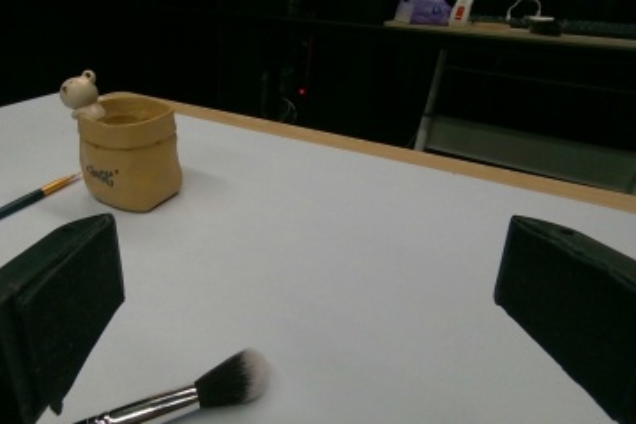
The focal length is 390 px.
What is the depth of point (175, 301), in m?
0.23
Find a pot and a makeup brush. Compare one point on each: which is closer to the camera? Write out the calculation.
Pot: pixel (129, 154), depth: about 29.0 cm
Makeup brush: pixel (191, 394), depth: about 16.8 cm
Compare the depths: 16.8 < 29.0
Answer: makeup brush
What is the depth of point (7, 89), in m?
1.23
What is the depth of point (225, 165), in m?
0.40
